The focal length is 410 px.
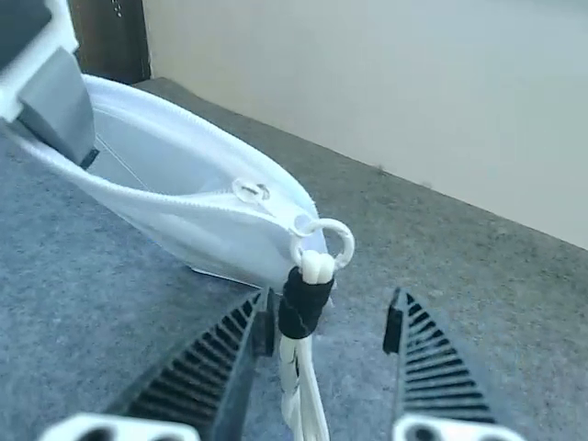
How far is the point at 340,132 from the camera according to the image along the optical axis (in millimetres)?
527

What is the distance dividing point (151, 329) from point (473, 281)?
26.1cm

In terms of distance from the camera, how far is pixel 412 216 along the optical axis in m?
0.431

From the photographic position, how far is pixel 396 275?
353mm

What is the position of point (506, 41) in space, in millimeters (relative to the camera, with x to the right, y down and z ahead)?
(182, -163, 377)

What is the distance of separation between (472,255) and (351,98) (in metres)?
0.234

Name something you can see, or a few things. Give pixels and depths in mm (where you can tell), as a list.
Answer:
- pale wall [412,83]: 445 mm
- ring [331,241]

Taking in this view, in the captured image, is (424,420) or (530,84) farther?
(530,84)

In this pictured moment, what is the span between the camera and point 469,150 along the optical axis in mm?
440

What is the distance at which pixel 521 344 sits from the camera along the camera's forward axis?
304 millimetres

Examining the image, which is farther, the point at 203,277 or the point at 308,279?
the point at 203,277

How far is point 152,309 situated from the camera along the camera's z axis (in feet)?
0.980

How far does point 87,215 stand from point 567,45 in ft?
1.465

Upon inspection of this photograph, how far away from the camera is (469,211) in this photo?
44.9 centimetres

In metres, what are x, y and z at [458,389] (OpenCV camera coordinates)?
(0.031, 0.034, 0.085)

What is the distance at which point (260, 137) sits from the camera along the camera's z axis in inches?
21.68

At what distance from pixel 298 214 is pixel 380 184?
0.345m
